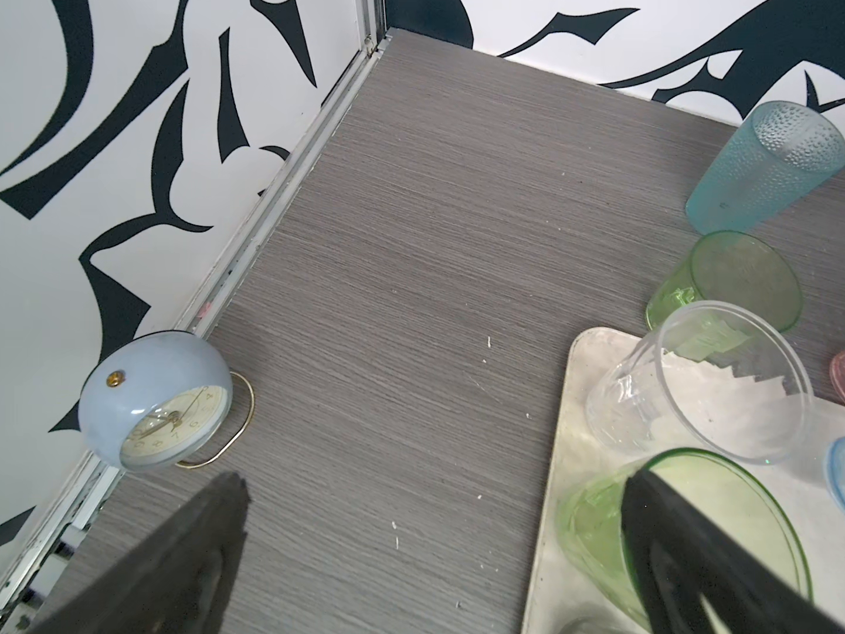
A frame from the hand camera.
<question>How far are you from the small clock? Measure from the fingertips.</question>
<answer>23.0 centimeters.</answer>
